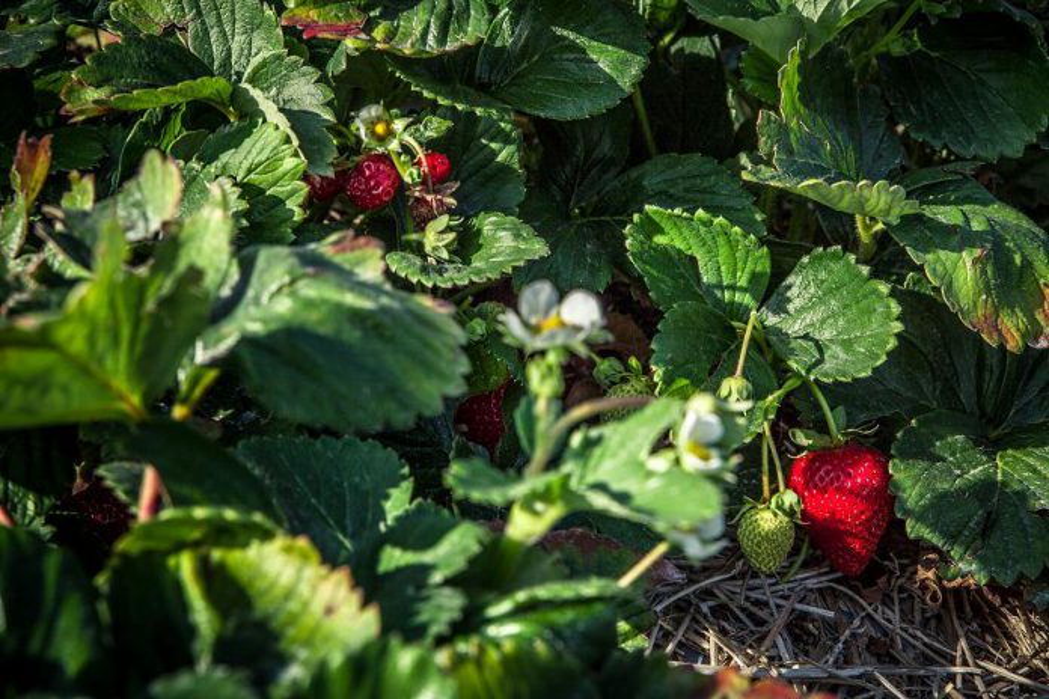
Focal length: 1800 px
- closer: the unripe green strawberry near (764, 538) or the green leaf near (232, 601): the green leaf
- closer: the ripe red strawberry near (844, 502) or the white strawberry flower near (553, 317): the white strawberry flower
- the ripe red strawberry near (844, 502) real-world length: 4 centimeters
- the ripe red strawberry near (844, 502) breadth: 3 centimeters
